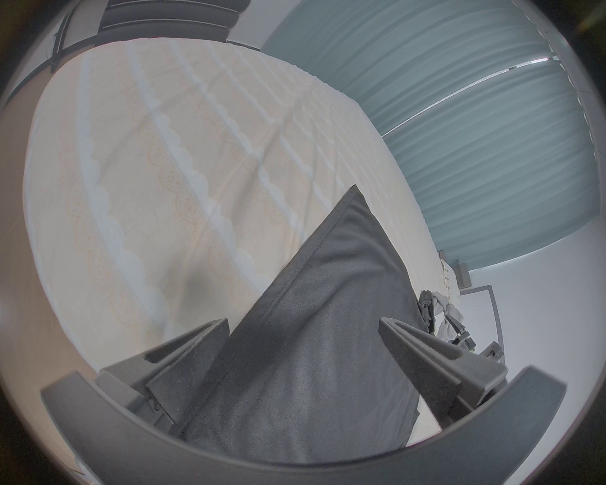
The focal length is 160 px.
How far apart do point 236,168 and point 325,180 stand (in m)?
0.150

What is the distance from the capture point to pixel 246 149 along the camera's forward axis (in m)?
0.163

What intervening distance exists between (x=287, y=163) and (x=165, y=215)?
159 millimetres

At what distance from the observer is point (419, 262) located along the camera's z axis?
0.543 metres

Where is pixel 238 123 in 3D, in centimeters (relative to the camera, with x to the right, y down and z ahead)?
(-7.8, -14.7, 16.6)

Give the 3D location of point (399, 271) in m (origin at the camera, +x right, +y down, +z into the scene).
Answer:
(0.220, 0.065, 0.334)

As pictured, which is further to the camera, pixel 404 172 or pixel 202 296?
pixel 404 172

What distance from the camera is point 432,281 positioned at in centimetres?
68.7

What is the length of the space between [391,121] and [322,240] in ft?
4.977

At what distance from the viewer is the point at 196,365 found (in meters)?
0.056

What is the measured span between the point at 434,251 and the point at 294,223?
1340 millimetres

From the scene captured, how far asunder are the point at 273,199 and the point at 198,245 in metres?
0.091

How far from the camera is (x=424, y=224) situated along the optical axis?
1017 millimetres

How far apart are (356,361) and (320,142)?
365 mm

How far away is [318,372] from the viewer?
0.137 metres

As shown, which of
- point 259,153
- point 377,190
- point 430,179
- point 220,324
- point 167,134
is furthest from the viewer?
point 430,179

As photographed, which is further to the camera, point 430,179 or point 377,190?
point 430,179

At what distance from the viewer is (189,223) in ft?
0.358

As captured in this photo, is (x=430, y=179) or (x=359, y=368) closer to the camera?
(x=359, y=368)

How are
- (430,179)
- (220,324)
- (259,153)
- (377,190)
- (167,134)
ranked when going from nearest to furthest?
(220,324)
(167,134)
(259,153)
(377,190)
(430,179)

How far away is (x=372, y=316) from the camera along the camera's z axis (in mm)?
223

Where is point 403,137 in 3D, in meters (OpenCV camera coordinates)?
(0.854, -0.888, 1.093)

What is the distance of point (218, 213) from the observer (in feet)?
0.413
